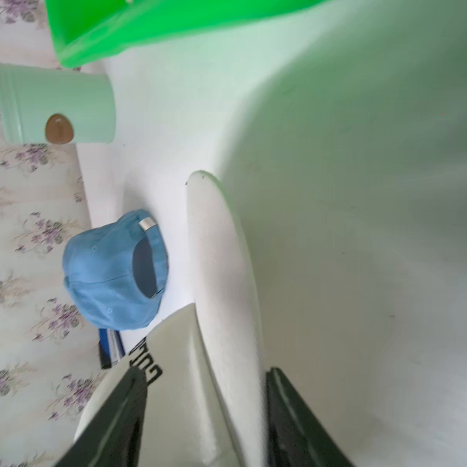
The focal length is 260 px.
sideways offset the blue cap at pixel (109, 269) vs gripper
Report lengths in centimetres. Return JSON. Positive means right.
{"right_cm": -11.6}
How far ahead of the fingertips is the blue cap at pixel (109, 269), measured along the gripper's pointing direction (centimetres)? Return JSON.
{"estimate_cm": 21.3}
